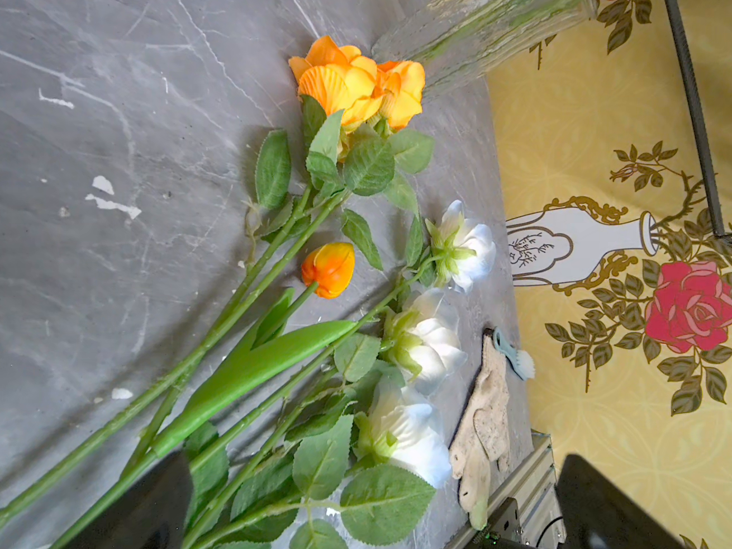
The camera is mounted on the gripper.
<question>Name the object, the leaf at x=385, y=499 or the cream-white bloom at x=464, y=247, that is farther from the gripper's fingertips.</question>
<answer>The cream-white bloom.</answer>
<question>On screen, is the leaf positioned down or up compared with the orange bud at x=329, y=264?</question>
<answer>Down.</answer>
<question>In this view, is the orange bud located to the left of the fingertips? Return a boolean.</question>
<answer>True</answer>
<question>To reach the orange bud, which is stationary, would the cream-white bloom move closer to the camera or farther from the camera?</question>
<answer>Closer.</answer>
